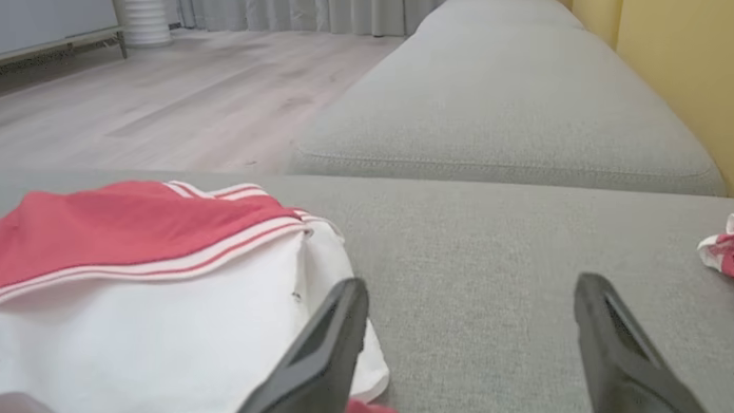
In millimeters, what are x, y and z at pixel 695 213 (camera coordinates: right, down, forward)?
(257, 4, 371)

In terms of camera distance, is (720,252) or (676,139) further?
(676,139)

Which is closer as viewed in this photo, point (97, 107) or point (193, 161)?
point (193, 161)

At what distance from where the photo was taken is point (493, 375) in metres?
0.22

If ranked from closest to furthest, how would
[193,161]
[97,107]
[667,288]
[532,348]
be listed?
1. [532,348]
2. [667,288]
3. [193,161]
4. [97,107]

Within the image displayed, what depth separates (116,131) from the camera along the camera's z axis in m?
1.91

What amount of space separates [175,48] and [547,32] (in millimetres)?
2617

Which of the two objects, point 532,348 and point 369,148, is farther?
point 369,148

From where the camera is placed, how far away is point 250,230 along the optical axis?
261 millimetres

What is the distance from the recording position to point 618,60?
1.01 m

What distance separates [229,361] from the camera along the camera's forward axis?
0.19m

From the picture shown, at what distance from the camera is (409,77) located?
0.85 metres

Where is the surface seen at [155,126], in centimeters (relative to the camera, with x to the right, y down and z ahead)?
(-70.0, -26.5, 193.7)

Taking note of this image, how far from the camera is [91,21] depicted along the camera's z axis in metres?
2.81

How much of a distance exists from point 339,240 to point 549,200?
200mm

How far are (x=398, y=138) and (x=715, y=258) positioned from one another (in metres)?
0.41

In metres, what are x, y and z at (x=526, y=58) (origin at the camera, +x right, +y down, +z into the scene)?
(0.296, -0.275, 0.952)

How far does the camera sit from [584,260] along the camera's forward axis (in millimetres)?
304

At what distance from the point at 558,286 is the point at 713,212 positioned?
0.20 meters

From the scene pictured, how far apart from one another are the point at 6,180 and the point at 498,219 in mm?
421

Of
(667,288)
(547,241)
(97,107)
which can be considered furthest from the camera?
(97,107)

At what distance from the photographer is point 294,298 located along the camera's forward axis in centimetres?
20.9

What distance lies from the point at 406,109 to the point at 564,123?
0.21 m
